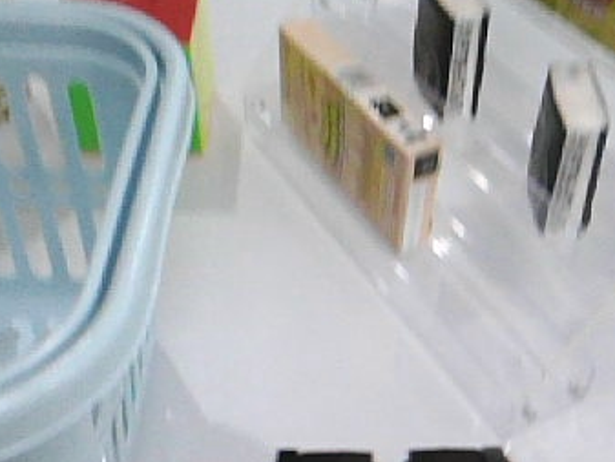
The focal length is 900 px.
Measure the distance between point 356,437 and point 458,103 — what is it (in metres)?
0.20

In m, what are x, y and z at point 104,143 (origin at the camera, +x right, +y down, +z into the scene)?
(-0.094, -0.040, 0.431)

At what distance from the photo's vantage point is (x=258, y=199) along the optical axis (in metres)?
0.59

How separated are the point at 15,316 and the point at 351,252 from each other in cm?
19.6

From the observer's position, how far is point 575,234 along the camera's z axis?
456 millimetres

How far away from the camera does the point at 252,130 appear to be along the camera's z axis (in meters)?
0.64

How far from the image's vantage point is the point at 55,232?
1.547 ft

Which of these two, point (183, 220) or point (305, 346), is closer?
point (305, 346)

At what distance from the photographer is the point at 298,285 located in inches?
21.06

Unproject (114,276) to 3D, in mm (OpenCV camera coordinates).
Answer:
(-61, 15, 289)

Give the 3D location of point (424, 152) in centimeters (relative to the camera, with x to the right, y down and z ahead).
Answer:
(6.4, -4.3, 49.4)

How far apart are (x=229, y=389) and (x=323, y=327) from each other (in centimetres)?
6.7

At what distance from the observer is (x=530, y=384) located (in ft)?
1.59

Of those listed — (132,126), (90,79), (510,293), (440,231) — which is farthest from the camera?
(440,231)

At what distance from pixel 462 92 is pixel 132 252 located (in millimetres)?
277

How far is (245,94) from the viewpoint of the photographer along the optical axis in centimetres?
66.5

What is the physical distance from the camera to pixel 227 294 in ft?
1.74

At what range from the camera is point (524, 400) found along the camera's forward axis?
46.9 cm

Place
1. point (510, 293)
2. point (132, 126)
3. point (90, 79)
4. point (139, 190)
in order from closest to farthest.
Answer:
1. point (139, 190)
2. point (132, 126)
3. point (90, 79)
4. point (510, 293)

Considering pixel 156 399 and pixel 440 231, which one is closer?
pixel 156 399

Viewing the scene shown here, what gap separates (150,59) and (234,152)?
0.809ft

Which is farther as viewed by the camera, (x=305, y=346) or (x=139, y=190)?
(x=305, y=346)

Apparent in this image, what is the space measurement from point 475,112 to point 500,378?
15.7cm
